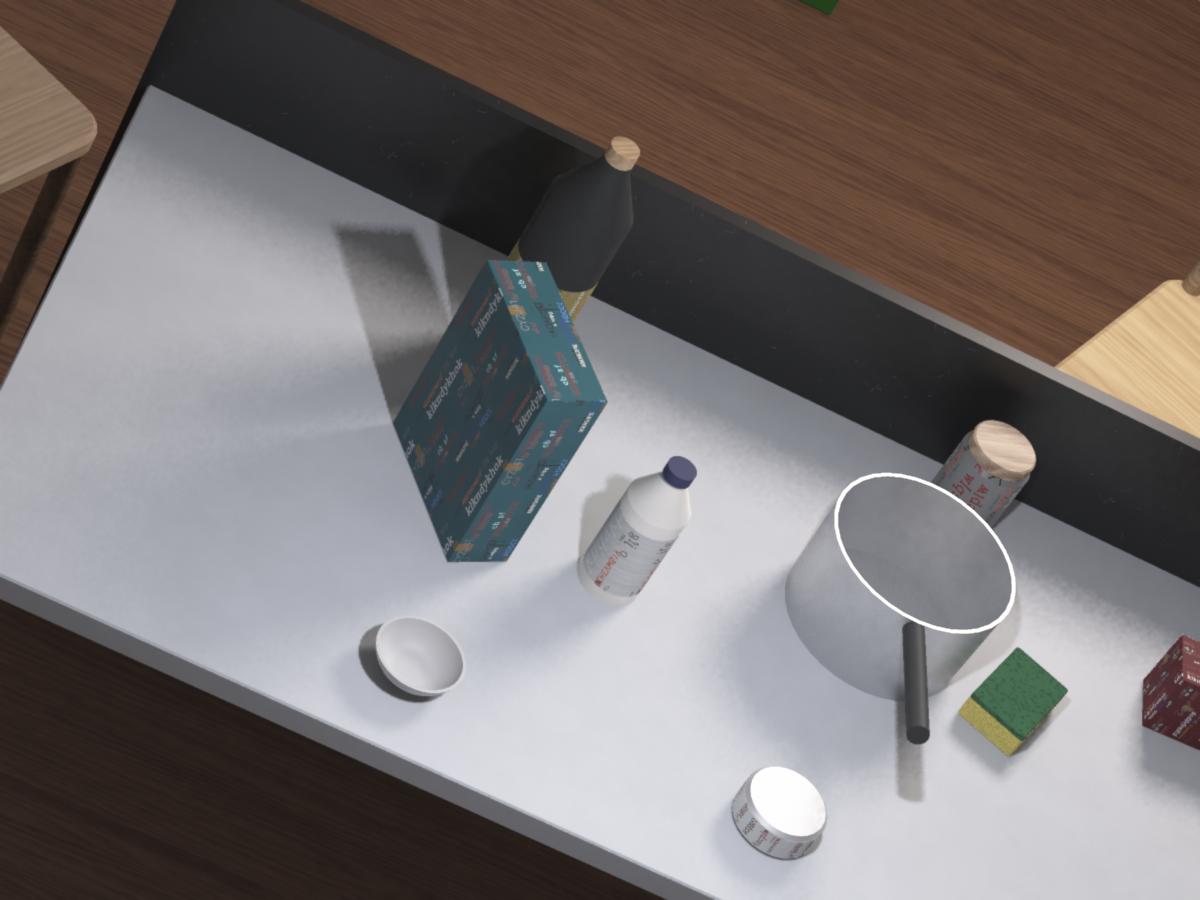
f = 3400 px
Give me the range from the camera to the sponge at (1013, 701). Answer in meters. No need to be exact.
3.4
What's the distance to the bowl at (419, 656) from the camera position? Answer in meters. No need to be exact.
3.1
Estimate depth: the bottle at (638, 534). Answer in meters. No need to be exact.
3.2
I'm checking: the box at (498, 411) further than 7.1 m from the camera? (Y/N)
N
distance the bottle at (638, 534) and point (963, 479)
Answer in meters. No need to be exact.
0.5
So how far away from us is point (128, 77) in this picture? Answer in meters. No need to be exact.
4.6
I want to know how far the bowl at (419, 656) is from point (252, 679). Answer in meters. No need to be exact.
0.2
